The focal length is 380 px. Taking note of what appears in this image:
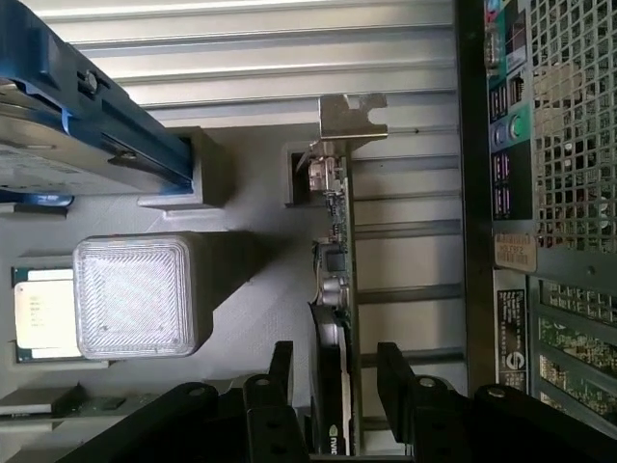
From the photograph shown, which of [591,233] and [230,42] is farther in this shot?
[230,42]

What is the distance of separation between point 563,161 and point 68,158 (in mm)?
187

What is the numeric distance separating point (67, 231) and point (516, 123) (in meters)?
0.254

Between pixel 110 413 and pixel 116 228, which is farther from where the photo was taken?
pixel 116 228

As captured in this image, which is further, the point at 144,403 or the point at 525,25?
the point at 144,403

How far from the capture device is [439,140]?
0.752ft

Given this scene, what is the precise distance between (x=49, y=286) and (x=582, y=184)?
26.1 centimetres

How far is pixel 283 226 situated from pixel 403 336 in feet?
0.324

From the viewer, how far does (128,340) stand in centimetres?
8.5

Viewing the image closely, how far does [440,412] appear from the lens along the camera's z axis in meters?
0.088

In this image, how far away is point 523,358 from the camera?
8.37 inches

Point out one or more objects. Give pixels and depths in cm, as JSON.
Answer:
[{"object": "gpu", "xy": [335, 265], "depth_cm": 15.7}, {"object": "hard drive", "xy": [58, 155], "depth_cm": 12.5}]

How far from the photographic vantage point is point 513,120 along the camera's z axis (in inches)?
7.36

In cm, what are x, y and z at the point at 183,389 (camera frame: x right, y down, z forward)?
(-3.3, 4.1, 10.0)

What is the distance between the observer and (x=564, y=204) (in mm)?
152

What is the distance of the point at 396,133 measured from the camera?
9.05 inches

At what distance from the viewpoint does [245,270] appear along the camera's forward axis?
0.211m

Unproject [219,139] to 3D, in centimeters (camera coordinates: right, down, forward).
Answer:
(-5.3, -5.7, 22.6)
